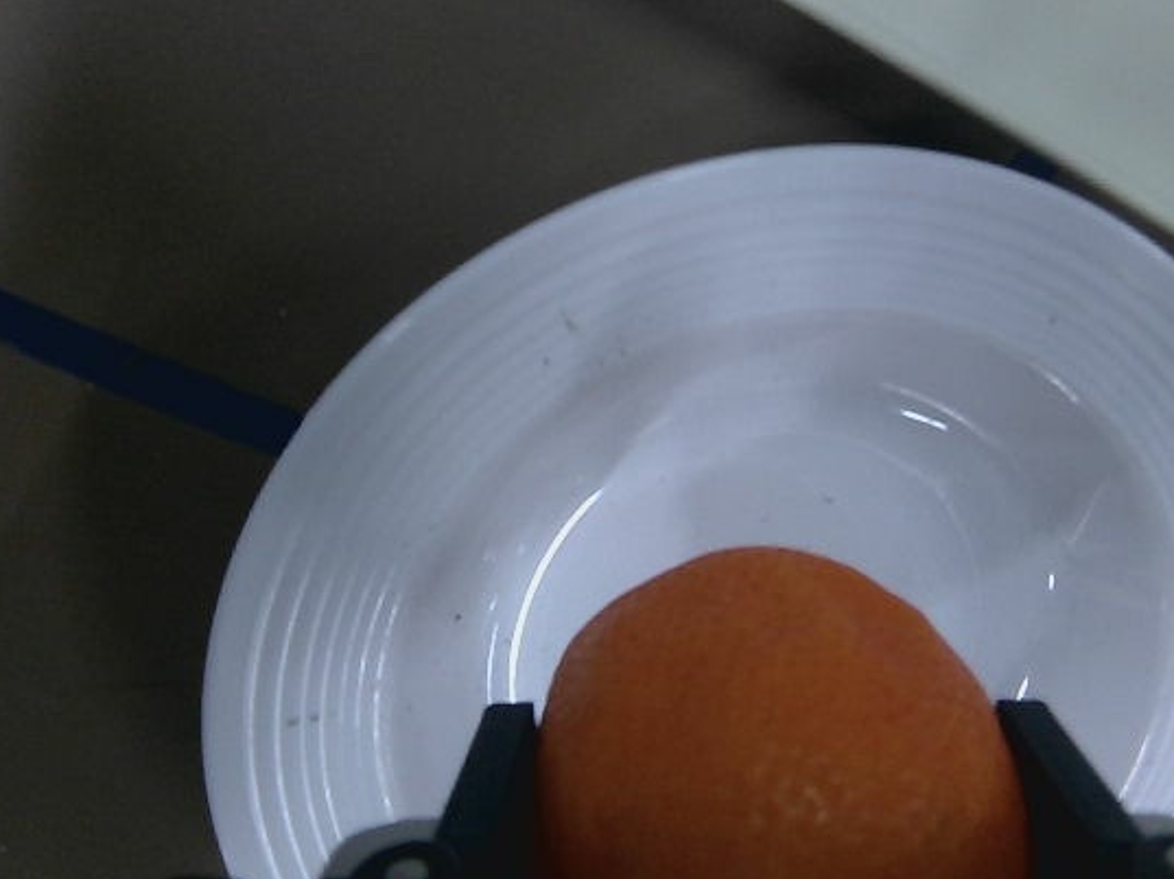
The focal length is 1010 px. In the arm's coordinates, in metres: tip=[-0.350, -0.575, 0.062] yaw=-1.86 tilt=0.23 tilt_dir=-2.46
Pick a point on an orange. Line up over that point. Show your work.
Orange: at (768, 733)
Spot straight below the gripper: (682, 582)
Error right in the image ≈ -0.007 m (as if seen from straight overhead; perspective puts the point's pixel right of the landing spot)
Error up in the image ≈ 0.023 m (as if seen from straight overhead; perspective puts the point's pixel below the landing spot)
Image right, in the arm's axes = (cos(yaw), sin(yaw)) = (cos(-1.86), sin(-1.86)) = (-0.285, -0.958)
Image up, in the arm's axes = (-sin(yaw), cos(yaw)) = (0.958, -0.285)
Move = error right * image right + error up * image up = -0.007 * (-0.285, -0.958) + 0.023 * (0.958, -0.285) = (0.024, 0.000) m
New position = tip + move = (-0.350, -0.575) + (0.024, 0.000) = (-0.326, -0.575) m
Distance to move = sqrt(0.024^2 + 0.000^2) = 0.024 m
Already lined up (within 0.02 m)? 0.024 >= 0.02, so no
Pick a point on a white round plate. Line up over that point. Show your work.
White round plate: at (908, 366)
Spot straight below the gripper: (682, 582)
Error right in the image ≈ 0.041 m
Error up in the image ≈ 0.050 m
Image right, in the arm's axes = (cos(yaw), sin(yaw)) = (cos(-1.86), sin(-1.86)) = (-0.285, -0.958)
Image up, in the arm's axes = (-sin(yaw), cos(yaw)) = (0.958, -0.285)
Move = error right * image right + error up * image up = 0.041 * (-0.285, -0.958) + 0.050 * (0.958, -0.285) = (0.036, -0.054) m
New position = tip + move = (-0.350, -0.575) + (0.036, -0.054) = (-0.314, -0.629) m
Distance to move = sqrt(0.036^2 + (-0.054)^2) = 0.065 m
Already lined up (within 0.02 m)? 0.065 >= 0.02, so no
